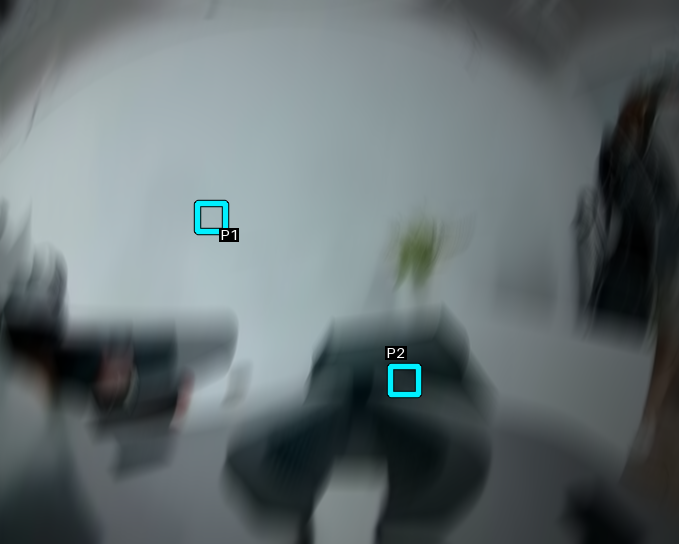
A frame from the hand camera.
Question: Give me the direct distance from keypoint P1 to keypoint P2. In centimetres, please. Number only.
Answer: 55.3

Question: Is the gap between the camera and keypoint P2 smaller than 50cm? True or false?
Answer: true

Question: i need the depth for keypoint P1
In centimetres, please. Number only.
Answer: 46.3

